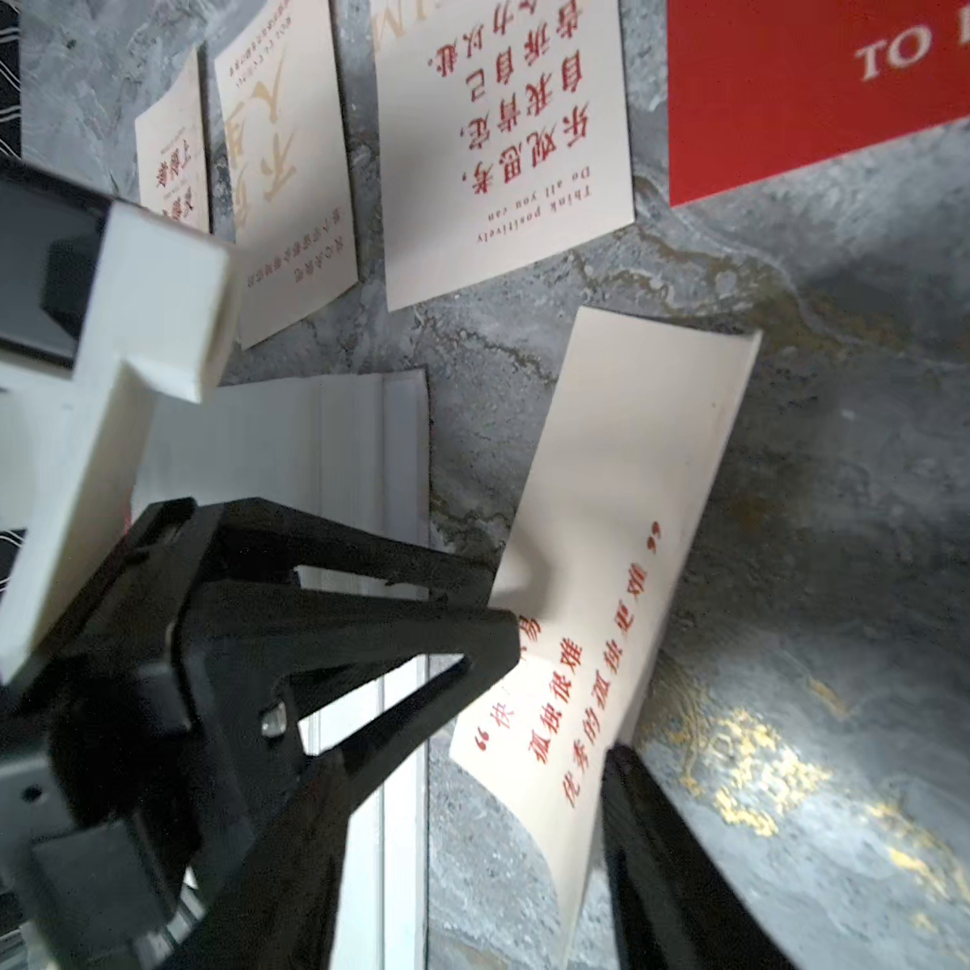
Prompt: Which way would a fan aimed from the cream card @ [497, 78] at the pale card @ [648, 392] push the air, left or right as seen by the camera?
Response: right

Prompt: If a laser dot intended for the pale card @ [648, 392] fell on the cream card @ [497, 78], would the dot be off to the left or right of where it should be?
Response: left

